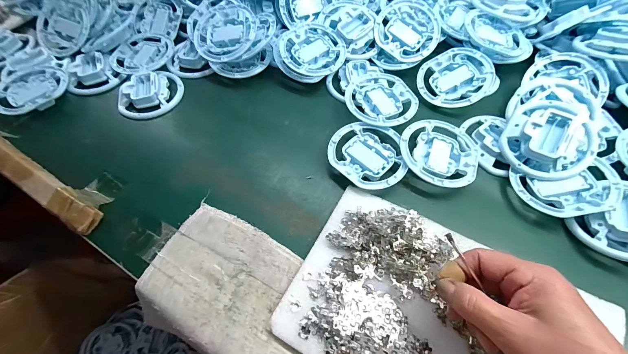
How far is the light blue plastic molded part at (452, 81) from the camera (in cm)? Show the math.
Opposite edges: (416, 79), (499, 80)
True size ≈ 13.1 cm
Apparent size = √((499 − 416)² + (80 − 79)²) = 83 px
Focal length ≈ 280 px
Distance from the camera = focal length × true size / apparent size = 280 × 13.1 / 83 = 44.2 cm
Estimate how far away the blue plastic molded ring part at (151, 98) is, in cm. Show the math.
Opposite edges: (118, 95), (183, 95)
True size ≈ 10.3 cm
Apparent size = 183 − 118 = 65 px
Distance from the camera = focal length × true size / apparent size = 280 × 10.3 / 65 = 44.4 cm
